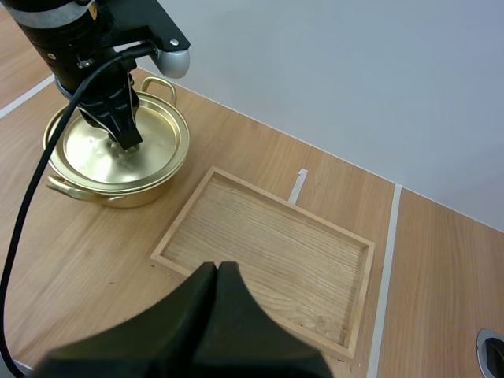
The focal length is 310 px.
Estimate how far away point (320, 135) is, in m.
0.516
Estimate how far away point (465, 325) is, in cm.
41.7
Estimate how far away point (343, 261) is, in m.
0.423
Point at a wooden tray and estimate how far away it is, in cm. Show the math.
Pixel: (305, 268)
Edge pixels: (183, 208), (363, 305)
Size in the image = √((363 − 183)² + (305 − 208)²) = 204 px
Physical size ≈ 26.0 cm
Distance = focal length × physical size / size in the image = 310 × 26.0 / 204 = 39.5 cm
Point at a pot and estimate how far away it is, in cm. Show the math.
Pixel: (97, 172)
Edge pixels: (46, 186), (185, 123)
Size in the image = √((185 − 46)² + (186 − 123)²) = 153 px
Physical size ≈ 18.0 cm
Distance = focal length × physical size / size in the image = 310 × 18.0 / 153 = 36.5 cm
